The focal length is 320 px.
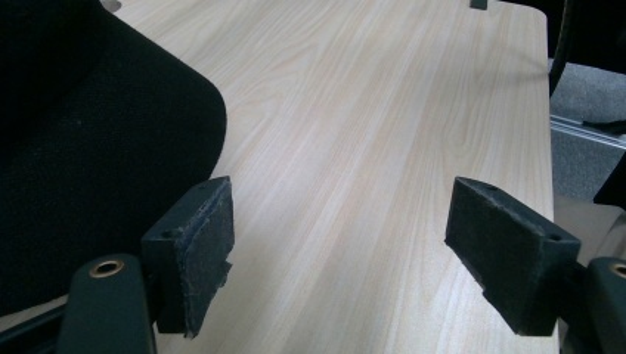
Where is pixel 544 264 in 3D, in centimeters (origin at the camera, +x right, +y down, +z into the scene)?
(4.9, 1.9, 6.8)

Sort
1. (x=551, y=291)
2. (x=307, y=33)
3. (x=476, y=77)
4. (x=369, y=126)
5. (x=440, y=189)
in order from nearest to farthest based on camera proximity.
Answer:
(x=551, y=291)
(x=440, y=189)
(x=369, y=126)
(x=476, y=77)
(x=307, y=33)

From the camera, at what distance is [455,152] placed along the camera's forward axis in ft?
0.84

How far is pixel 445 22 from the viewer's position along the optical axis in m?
0.39

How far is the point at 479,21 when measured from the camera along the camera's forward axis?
39.6cm

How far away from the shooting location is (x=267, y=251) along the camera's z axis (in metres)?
0.20

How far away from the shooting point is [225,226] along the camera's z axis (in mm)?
95

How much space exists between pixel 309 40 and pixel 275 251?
25.6 cm

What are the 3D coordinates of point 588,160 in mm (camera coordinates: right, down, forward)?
(1000, -63, 1156)

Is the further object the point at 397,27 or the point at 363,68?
the point at 397,27

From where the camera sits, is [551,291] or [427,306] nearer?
[551,291]

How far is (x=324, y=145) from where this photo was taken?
25.8 cm

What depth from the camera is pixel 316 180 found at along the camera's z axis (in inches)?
9.28

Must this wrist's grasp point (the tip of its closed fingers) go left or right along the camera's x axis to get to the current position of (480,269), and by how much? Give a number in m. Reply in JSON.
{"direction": "right", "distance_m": 0.037}

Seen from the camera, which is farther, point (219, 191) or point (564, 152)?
point (564, 152)

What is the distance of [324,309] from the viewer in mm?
180

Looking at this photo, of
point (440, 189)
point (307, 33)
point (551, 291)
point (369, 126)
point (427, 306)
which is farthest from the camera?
point (307, 33)

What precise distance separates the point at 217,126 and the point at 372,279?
124 mm

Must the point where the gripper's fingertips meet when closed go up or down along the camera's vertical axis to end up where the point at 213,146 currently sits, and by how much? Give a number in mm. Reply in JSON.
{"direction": "up", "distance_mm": 22}

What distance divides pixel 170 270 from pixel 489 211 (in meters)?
0.08

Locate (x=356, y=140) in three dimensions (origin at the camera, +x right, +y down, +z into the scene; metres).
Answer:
(0.035, -0.030, 0.262)

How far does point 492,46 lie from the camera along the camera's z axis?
1.178 feet

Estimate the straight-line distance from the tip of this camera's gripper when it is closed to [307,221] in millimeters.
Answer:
104

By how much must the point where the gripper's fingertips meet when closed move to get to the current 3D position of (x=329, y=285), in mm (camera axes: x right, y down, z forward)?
(0, 56, 75)

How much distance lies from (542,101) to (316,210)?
24.7cm

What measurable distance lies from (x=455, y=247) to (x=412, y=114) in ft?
0.67

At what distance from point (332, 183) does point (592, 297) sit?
7.06 inches
